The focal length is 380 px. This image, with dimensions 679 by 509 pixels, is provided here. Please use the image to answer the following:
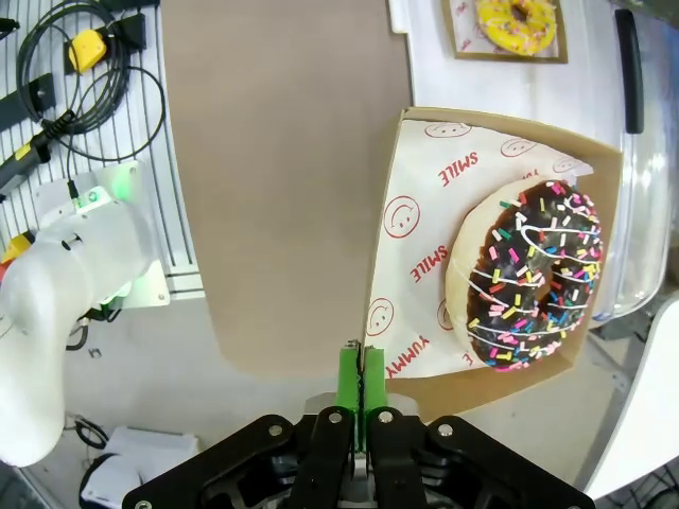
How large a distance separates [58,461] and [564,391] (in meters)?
3.080

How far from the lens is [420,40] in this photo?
13.54 inches

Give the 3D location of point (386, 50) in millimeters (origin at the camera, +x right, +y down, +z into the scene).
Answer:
(48, -222, 355)

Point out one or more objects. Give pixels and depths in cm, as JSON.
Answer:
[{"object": "cardboard box", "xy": [424, 212], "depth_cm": 14.4}]

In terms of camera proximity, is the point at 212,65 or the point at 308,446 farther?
the point at 212,65

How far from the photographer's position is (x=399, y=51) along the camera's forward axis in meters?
0.356

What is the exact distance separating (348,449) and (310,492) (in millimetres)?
20

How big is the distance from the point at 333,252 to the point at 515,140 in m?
0.302

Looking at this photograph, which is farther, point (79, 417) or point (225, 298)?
point (79, 417)

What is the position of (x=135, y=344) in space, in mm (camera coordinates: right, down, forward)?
(-904, 353, 1503)

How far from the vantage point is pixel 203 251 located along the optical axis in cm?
42.6

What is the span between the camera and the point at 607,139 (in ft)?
1.266

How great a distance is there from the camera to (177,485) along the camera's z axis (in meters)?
0.073

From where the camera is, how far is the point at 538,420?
1674 millimetres

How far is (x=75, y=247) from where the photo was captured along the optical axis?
39.2 centimetres

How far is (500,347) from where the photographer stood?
0.483 feet

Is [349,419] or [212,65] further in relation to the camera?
[212,65]

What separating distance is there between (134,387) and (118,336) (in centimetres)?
28.4
